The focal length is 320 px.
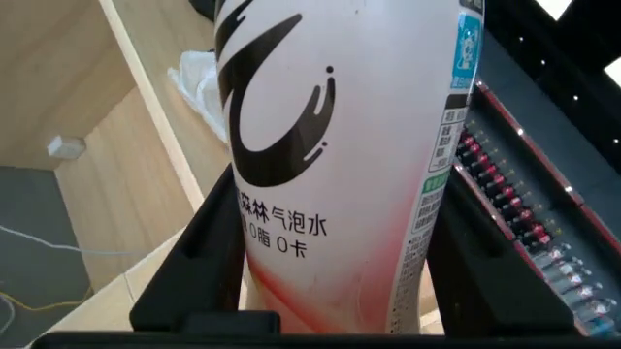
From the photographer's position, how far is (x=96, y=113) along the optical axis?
1.19m

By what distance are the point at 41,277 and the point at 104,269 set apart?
0.18 meters

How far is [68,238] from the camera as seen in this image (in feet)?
3.98

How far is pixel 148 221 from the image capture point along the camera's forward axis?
1.09 m

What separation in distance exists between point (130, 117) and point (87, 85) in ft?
0.54

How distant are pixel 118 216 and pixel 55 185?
402 millimetres

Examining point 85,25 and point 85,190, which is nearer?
point 85,25

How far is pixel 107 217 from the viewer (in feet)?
3.85

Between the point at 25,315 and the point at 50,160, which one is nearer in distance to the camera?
the point at 25,315

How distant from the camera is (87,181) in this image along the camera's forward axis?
124.0 cm

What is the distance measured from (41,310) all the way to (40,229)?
30.6cm

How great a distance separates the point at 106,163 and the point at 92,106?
0.21 metres

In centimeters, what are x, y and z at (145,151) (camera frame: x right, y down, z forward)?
(-58.6, -8.1, 113.0)

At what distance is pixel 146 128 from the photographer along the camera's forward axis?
3.726 feet

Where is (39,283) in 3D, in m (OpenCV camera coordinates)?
(-0.902, 0.365, 1.055)

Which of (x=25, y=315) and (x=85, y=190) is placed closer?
(x=25, y=315)

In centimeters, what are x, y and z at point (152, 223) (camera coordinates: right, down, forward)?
(-53.2, 16.7, 107.7)

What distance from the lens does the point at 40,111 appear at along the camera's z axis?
1058 millimetres

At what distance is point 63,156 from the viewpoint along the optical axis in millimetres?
1227

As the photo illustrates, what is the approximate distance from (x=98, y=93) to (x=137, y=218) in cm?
46.6

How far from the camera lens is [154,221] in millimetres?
1076
